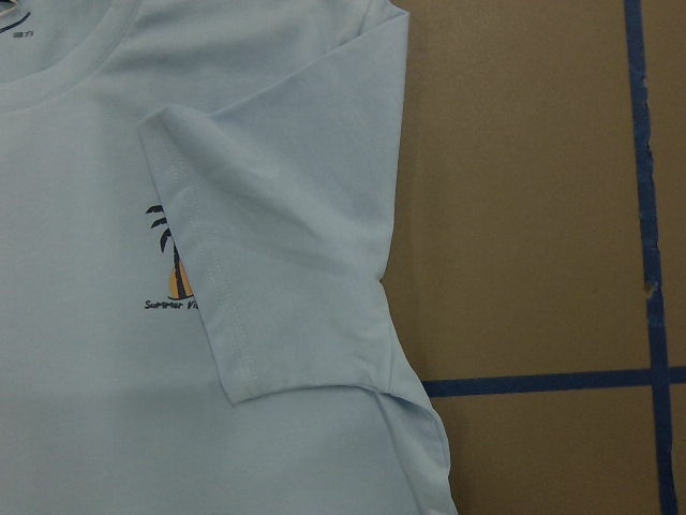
* **distance the surface at (563,469) to the surface at (623,194):** 164 mm
* **the surface at (563,469) depth (from camera):** 287 mm
* **the surface at (575,285) camera range:** 290 mm
* **the surface at (366,239) z-depth:** 290 mm
* **the surface at (43,215) depth value:** 304 mm
